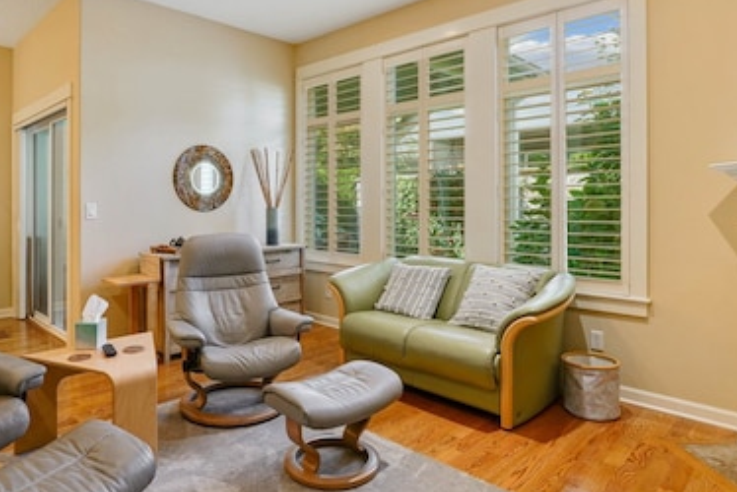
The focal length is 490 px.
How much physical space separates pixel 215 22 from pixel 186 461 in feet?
12.7

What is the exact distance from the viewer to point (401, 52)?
4.36 meters

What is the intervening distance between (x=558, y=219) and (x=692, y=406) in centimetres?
134

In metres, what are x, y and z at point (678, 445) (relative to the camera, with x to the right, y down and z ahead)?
(1.63, 1.05, 2.82)

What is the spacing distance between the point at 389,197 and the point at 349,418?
2.62 meters

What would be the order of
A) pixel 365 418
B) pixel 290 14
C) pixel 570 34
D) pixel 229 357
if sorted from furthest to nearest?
pixel 290 14, pixel 570 34, pixel 229 357, pixel 365 418

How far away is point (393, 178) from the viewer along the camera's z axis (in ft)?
14.9

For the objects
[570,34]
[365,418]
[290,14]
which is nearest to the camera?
[365,418]

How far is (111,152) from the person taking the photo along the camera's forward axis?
3916 mm

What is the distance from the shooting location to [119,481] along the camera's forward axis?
5.45 ft

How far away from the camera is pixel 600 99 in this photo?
10.8 feet

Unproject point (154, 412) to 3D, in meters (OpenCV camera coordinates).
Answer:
(-1.06, 0.81, 2.44)

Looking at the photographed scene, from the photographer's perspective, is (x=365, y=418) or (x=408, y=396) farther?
(x=408, y=396)

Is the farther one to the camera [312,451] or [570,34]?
[570,34]

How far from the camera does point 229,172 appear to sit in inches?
187

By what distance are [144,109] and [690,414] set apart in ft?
14.8

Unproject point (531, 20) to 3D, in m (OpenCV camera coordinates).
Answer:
(1.16, -1.64, 3.54)

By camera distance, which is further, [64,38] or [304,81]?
[304,81]

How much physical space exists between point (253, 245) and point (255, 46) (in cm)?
251

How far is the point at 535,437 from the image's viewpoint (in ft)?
9.45

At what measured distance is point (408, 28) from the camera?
4.31 metres

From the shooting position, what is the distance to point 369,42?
4.62 metres

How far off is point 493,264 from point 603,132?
46.5 inches
